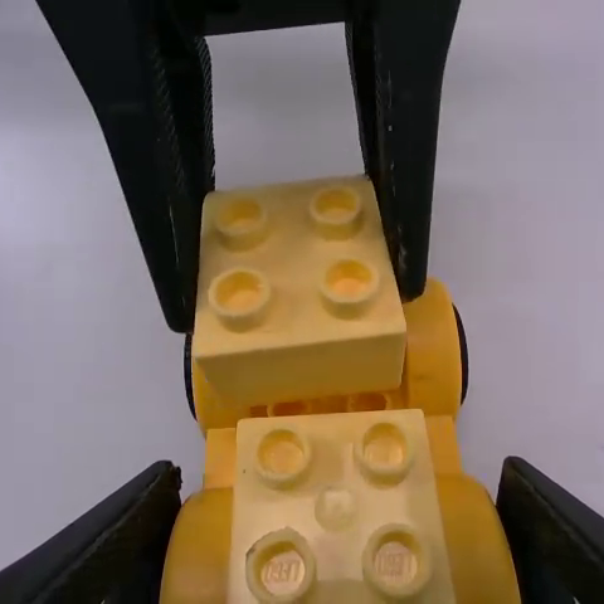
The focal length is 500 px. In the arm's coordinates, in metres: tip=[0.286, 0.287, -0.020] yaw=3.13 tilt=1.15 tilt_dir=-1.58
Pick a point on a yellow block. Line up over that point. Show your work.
Yellow block: pixel (300, 269)
Spot straight below the gripper: (341, 488)
Offset right in the picture ~ -0.007 m
Offset up in the picture ~ 0.029 m
Picture right, in the arm's axes = (cos(yaw), sin(yaw)) = (cos(3.13), sin(3.13)) = (-1.000, 0.012)
Picture up, in the arm's axes = (-sin(yaw), cos(yaw)) = (-0.012, -1.000)
Move = offset right * picture right + offset up * picture up = -0.007 * (-1.000, 0.012) + 0.029 * (-0.012, -1.000) = (0.007, -0.029) m
Goal = tip + move = (0.286, 0.287) + (0.007, -0.029) = (0.293, 0.258) m
Length of the move = sqrt(0.007**2 + (-0.029)**2) = 0.030 m
Already lined up (within 0.02 m)? 0.030 >= 0.02, so no
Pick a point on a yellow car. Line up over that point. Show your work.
Yellow car: pixel (204, 542)
Spot straight below the gripper: (341, 488)
Offset right in the picture ~ -0.021 m
Offset up in the picture ~ -0.013 m
Picture right, in the arm's axes = (cos(yaw), sin(yaw)) = (cos(3.13), sin(3.13)) = (-1.000, 0.012)
Picture up, in the arm's axes = (-sin(yaw), cos(yaw)) = (-0.012, -1.000)
Move = offset right * picture right + offset up * picture up = -0.021 * (-1.000, 0.012) + (-0.013) * (-0.012, -1.000) = (0.021, 0.013) m
Goal = tip + move = (0.286, 0.287) + (0.021, 0.013) = (0.307, 0.300) m
Length of the move = sqrt(0.021**2 + 0.013**2) = 0.025 m
Already lined up (within 0.02 m)? 0.025 >= 0.02, so no
